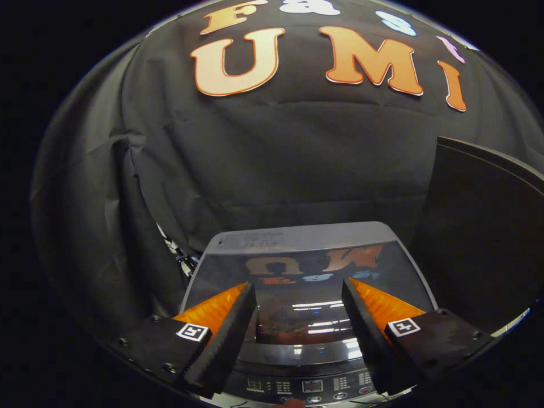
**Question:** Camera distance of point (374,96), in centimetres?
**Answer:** 42.6

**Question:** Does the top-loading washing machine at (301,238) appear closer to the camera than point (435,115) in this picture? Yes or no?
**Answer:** Yes

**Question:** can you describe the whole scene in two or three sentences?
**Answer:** a wide fisheye view shows a grey washing machine with a dark, shiny top and a row of controls along its near edge. behind it hangs a black cloth backdrop with big colourful letters, including "umi" in orange. two dark gripper fingers with orange parts and small square markers reach in from the bottom.

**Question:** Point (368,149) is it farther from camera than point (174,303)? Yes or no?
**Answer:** No

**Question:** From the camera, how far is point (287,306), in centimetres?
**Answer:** 22.7

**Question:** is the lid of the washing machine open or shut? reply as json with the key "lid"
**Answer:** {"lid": "shut"}

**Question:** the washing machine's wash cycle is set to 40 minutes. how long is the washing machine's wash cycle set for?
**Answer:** 40 minutes

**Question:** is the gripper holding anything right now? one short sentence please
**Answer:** no, there's nothing between its fingers.

